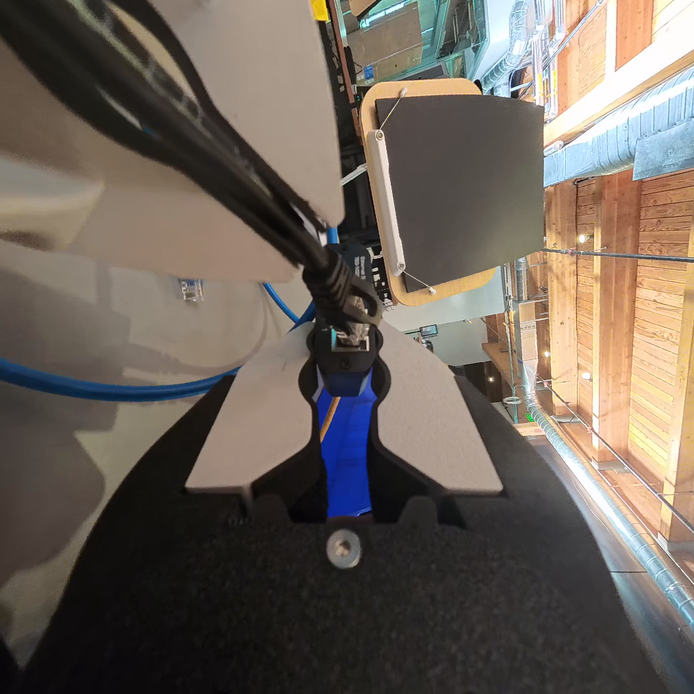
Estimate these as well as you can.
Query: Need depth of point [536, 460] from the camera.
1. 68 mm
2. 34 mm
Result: 1
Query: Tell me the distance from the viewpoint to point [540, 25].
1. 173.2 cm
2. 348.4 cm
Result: 2
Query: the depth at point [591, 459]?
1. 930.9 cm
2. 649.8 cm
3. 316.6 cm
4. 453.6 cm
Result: 4
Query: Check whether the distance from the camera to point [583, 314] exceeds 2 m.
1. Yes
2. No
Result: 1
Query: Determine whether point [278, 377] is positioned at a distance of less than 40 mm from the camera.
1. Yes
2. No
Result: 2
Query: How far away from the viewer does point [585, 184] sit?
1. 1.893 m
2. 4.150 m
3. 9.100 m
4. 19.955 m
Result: 2
